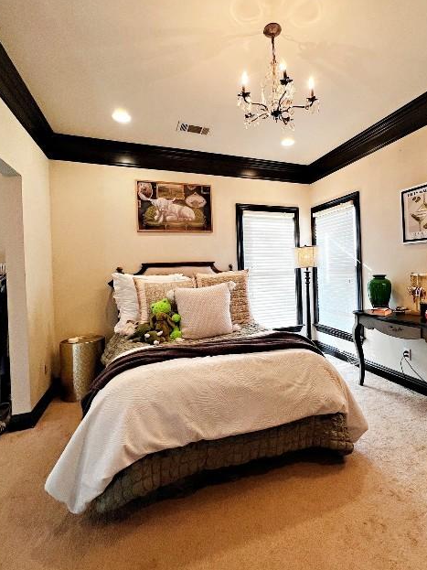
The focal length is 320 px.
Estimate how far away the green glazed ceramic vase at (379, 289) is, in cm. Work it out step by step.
Endpoints: (379, 274), (379, 308)
Actual size ≈ 35.9 cm
Size in the image = 308 − 274 = 34 px
Distance = focal length × actual size ÷ size in the image = 320 × 35.9 ÷ 34 = 337.9 cm
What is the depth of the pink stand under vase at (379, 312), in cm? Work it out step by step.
Endpoints: (365, 311), (392, 311)
Actual size ≈ 26.5 cm
Size in the image = 392 − 365 = 27 px
Distance = focal length × actual size ÷ size in the image = 320 × 26.5 ÷ 27 = 314.1 cm
